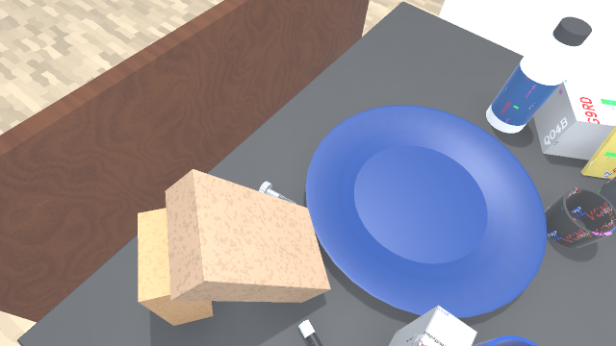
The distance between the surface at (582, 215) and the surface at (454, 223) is 15 centimetres.
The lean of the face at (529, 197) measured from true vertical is 77 degrees.
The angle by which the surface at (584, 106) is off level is 0 degrees.
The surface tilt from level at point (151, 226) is 0 degrees.
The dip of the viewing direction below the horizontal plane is 57 degrees.
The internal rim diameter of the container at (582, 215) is 5 centimetres.
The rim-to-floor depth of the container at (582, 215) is 4 centimetres.
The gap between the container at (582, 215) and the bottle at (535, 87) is 11 centimetres.
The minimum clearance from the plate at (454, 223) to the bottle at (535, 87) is 3 centimetres.
